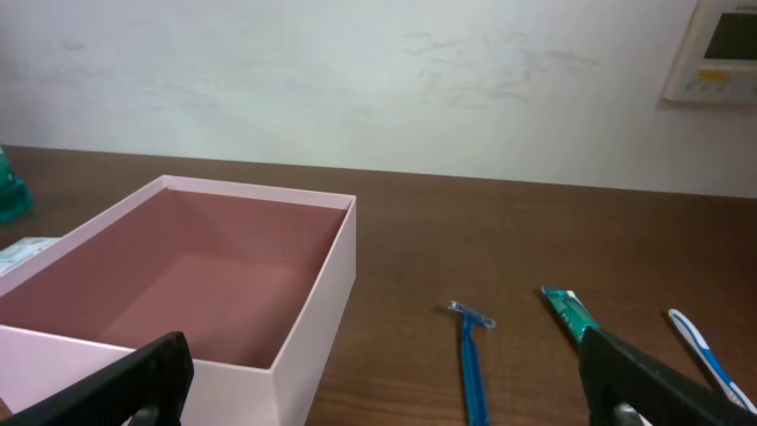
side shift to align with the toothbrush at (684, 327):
right 26.7 centimeters
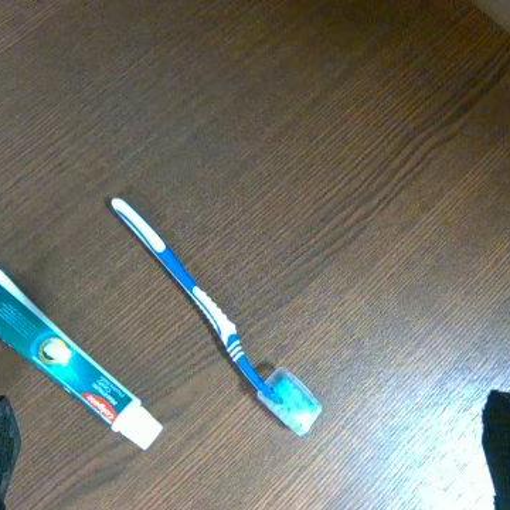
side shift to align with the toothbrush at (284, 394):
right 2.7 centimeters
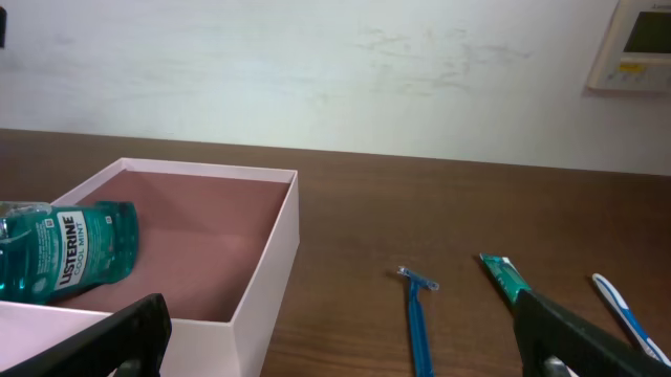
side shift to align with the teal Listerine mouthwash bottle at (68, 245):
left 21.0 centimeters
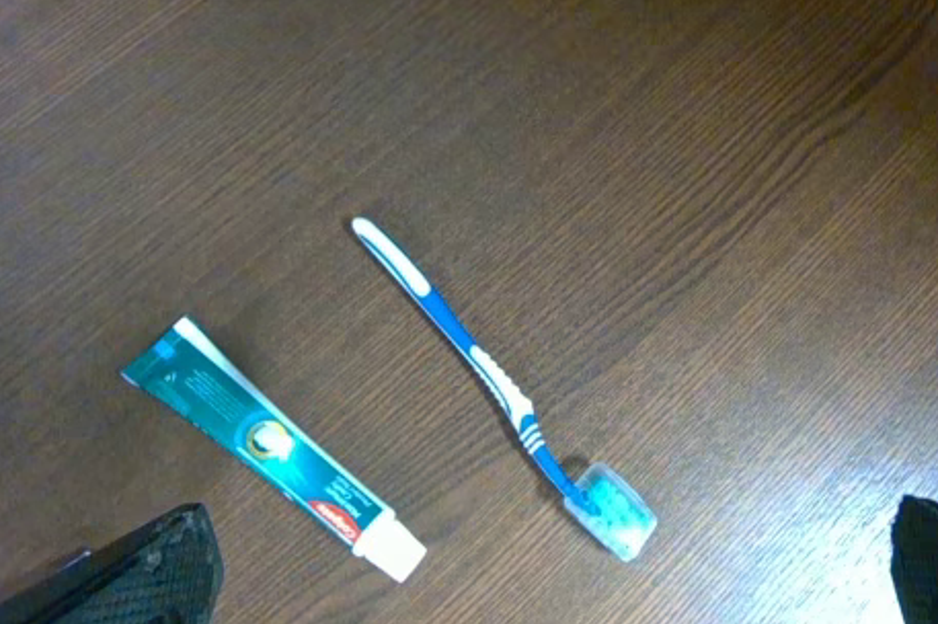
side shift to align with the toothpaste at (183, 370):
left 14.8 centimeters
